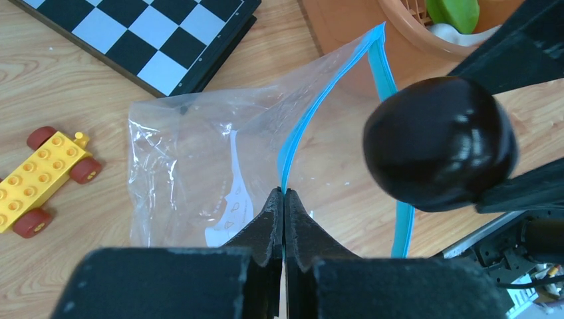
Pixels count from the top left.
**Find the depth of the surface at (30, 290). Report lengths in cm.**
27.2 cm.

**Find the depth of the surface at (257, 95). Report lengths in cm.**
35.1 cm.

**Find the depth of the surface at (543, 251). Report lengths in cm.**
39.4 cm.

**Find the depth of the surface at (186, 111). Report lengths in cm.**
32.4 cm.

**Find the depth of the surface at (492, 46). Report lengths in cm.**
12.6 cm.

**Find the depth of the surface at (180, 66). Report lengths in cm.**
29.8 cm.

